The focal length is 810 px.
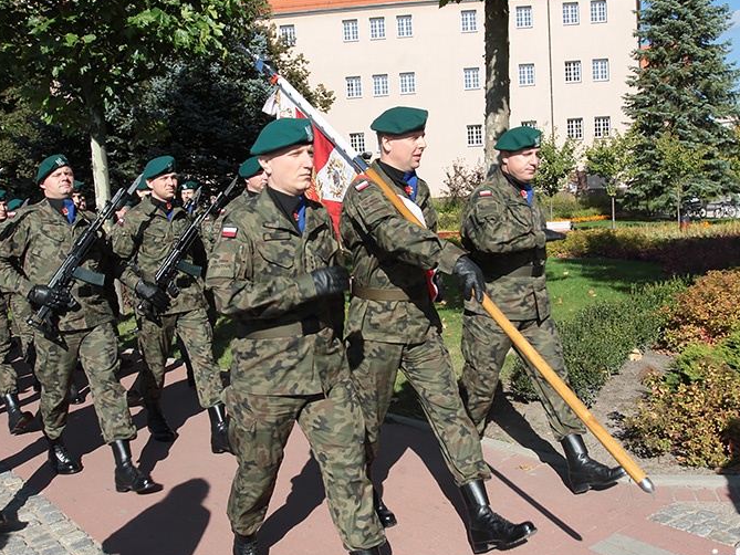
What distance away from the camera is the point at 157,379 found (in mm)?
7096

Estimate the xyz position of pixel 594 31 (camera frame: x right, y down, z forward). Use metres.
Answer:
(14.28, -15.65, 51.42)

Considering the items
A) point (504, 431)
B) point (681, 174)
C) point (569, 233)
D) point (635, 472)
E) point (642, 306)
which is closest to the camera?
point (635, 472)

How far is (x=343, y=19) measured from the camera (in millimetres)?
53694

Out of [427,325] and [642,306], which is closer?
[427,325]

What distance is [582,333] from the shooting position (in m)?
7.82

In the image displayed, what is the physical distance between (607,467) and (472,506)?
1086 mm

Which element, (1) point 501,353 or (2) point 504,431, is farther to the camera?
(2) point 504,431

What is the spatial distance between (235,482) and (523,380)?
3.42 meters

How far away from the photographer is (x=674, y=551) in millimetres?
4242

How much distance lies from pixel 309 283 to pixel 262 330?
15.6 inches

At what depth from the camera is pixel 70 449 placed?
7.12 metres

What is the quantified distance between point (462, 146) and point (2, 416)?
153 feet

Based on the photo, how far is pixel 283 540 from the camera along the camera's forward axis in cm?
484

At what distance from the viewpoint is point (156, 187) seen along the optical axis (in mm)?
6990

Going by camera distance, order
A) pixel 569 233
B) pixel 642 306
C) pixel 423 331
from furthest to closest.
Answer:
pixel 569 233, pixel 642 306, pixel 423 331

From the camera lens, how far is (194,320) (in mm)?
7070

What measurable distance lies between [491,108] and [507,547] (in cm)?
634

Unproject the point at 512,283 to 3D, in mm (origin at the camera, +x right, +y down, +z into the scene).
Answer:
(950, 41, 5390)

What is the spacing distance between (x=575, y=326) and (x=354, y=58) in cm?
4850

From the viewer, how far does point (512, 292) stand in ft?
17.6

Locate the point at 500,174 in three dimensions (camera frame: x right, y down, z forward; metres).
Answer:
(0.90, -0.71, 5.60)

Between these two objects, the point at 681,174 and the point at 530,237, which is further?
the point at 681,174
